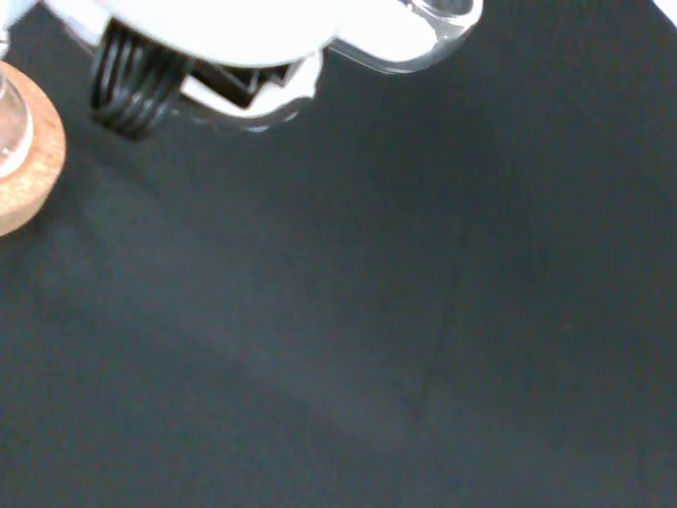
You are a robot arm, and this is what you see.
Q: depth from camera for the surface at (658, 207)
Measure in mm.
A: That's 655 millimeters.
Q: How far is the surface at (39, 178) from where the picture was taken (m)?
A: Roughly 0.276 meters.
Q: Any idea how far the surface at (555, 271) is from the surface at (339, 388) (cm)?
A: About 24.1 centimeters apart.
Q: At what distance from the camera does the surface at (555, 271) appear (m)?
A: Roughly 0.517 meters from the viewpoint.
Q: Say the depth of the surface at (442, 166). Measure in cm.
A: About 48.1 centimeters.
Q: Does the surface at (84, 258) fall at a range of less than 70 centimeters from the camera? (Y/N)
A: Y.
